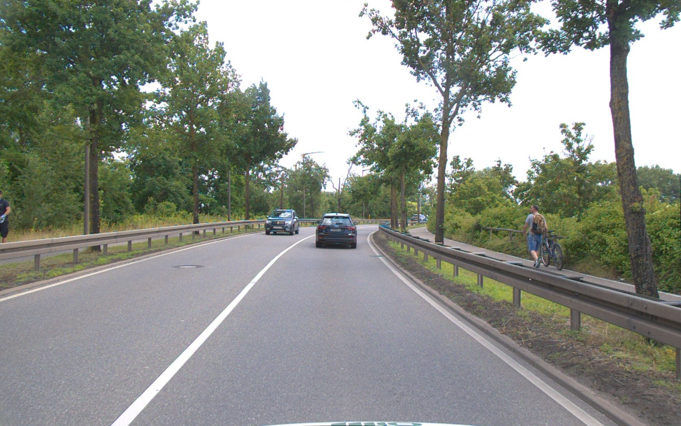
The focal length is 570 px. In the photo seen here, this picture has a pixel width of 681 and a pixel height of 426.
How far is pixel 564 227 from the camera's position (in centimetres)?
1754

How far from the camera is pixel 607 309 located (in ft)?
18.0

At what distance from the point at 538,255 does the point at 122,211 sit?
38160mm

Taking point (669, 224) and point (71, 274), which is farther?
point (71, 274)

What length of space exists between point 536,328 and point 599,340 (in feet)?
2.58

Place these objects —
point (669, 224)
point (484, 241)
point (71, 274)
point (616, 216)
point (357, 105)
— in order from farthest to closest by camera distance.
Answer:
point (357, 105), point (484, 241), point (616, 216), point (71, 274), point (669, 224)

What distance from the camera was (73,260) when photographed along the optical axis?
16.0m

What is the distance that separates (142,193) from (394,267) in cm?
5284

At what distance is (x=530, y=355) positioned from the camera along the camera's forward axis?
20.3 ft

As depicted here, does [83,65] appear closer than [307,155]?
Yes

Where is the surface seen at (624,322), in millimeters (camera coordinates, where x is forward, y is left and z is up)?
(5183, -2516, -976)

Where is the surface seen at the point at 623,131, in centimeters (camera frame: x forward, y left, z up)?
(649, -314, 84)

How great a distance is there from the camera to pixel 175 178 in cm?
5982

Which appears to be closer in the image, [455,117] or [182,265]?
[182,265]

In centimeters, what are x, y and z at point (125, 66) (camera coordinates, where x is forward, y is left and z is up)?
(1649, 637, 392)

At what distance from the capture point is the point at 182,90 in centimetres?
2787

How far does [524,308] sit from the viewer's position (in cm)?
876

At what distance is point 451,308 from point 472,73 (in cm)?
966

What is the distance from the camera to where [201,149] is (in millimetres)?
30013

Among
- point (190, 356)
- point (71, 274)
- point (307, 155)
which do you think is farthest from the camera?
point (307, 155)

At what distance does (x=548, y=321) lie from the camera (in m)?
7.56

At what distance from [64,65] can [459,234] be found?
20.2 metres

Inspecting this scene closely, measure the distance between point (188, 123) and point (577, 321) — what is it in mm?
25948
